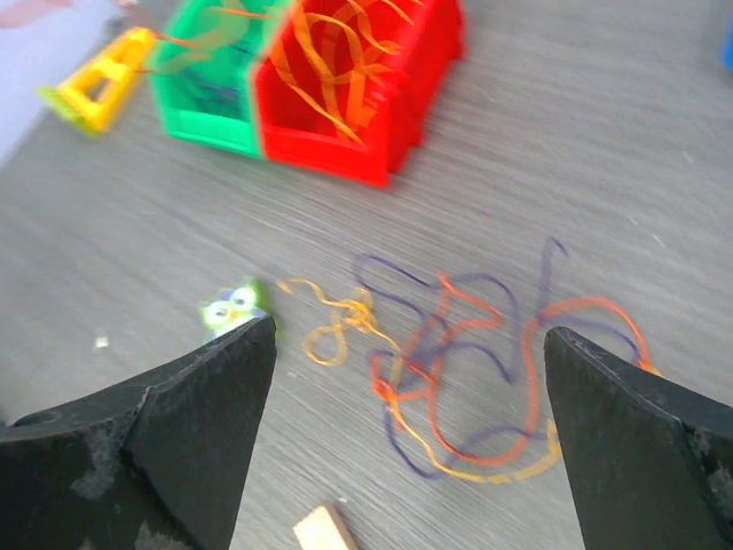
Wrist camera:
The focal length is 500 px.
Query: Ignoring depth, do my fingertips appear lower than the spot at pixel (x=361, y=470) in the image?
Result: Nope.
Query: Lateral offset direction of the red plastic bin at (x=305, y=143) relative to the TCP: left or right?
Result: I'm going with left.
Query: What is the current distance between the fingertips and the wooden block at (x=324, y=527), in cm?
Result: My estimate: 21.0cm.
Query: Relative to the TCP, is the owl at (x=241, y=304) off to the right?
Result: nope
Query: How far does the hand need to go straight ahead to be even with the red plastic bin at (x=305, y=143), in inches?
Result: Roughly 9.4in.
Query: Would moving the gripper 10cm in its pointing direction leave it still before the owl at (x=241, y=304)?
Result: yep
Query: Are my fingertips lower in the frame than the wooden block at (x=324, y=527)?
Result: Nope.
